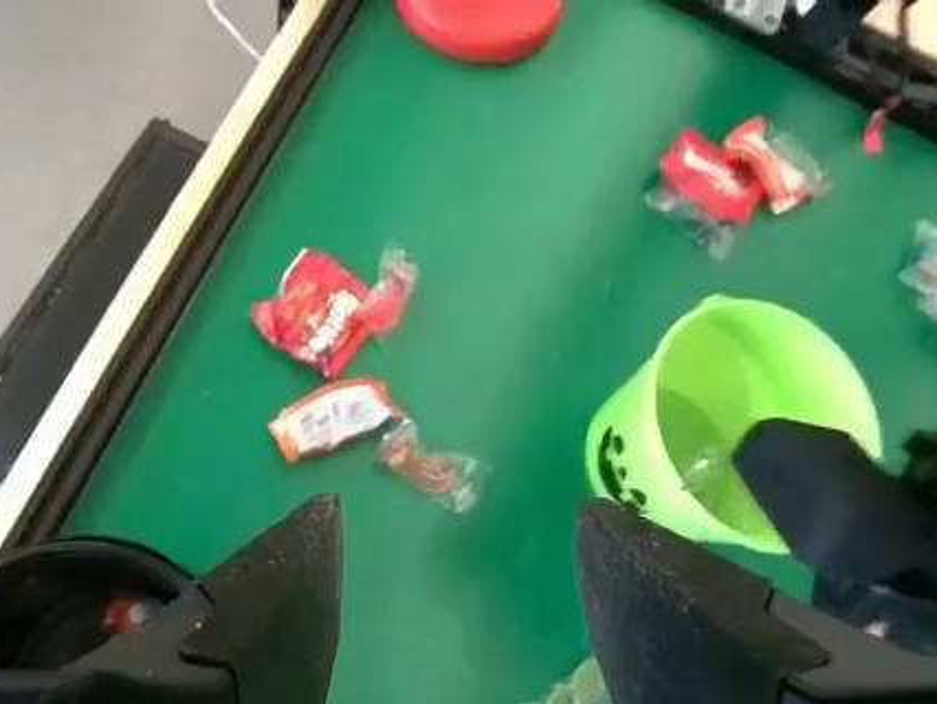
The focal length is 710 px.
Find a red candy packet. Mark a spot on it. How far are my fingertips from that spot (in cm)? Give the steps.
Where the fingertips would meet: at (463, 527), depth ≈ 11.0 cm
Red candy packet: at (326, 315), depth ≈ 47.7 cm
Ahead = object depth - fingertip depth = 47.7 - 11.0 = 36.7 cm
Right of the fingertips ≈ -5.8 cm
Down from the fingertips ≈ -7.7 cm
Straight-line distance = sqrt(ahead^2 + right^2 + down^2) = sqrt(36.7^2 + (-5.8)^2 + (-7.7)^2) = 37.9 cm
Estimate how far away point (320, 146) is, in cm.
52.2
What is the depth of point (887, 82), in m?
0.630
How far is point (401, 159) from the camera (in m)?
0.533
